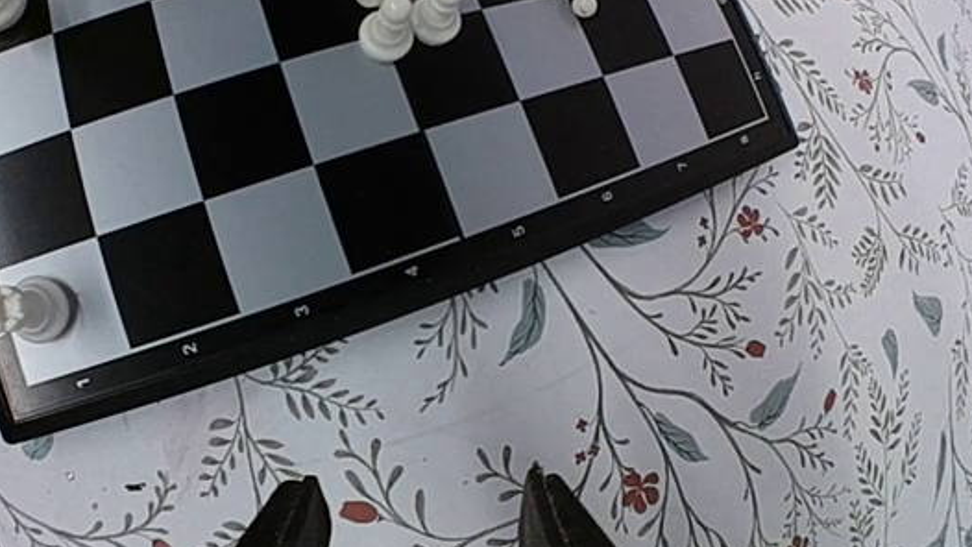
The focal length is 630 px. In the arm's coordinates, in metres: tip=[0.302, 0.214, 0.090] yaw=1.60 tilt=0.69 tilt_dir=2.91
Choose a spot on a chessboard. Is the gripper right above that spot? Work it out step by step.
Chessboard: at (180, 145)
Going straight down, the gripper lands at: (359, 426)
Offset right in the image ≈ -0.051 m
Offset up in the image ≈ 0.079 m
Image right, in the arm's axes = (cos(yaw), sin(yaw)) = (cos(1.60), sin(1.60)) = (-0.029, 1.000)
Image up, in the arm's axes = (-sin(yaw), cos(yaw)) = (-1.000, -0.029)
Move = offset right × image right + offset up × image up = -0.051 × (-0.029, 1.000) + 0.079 × (-1.000, -0.029) = (-0.078, -0.053) m
Target = tip + move = (0.302, 0.214) + (-0.078, -0.053) = (0.224, 0.161) m
Distance to move = √((-0.078)² + (-0.053)²) = 0.094 m
Lined up (within 0.02 m)? 0.094 ≥ 0.02, so no
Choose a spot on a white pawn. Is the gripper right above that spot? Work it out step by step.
White pawn: at (435, 12)
Going straight down, the gripper lands at: (359, 426)
Offset right in the image ≈ 0.019 m
Offset up in the image ≈ 0.115 m
Image right, in the arm's axes = (cos(yaw), sin(yaw)) = (cos(1.60), sin(1.60)) = (-0.029, 1.000)
Image up, in the arm's axes = (-sin(yaw), cos(yaw)) = (-1.000, -0.029)
Move = offset right × image right + offset up × image up = 0.019 × (-0.029, 1.000) + 0.115 × (-1.000, -0.029) = (-0.116, 0.016) m
Target = tip + move = (0.302, 0.214) + (-0.116, 0.016) = (0.186, 0.230) m
Distance to move = √((-0.116)² + 0.016²) = 0.117 m
Lined up (within 0.02 m)? 0.117 ≥ 0.02, so no
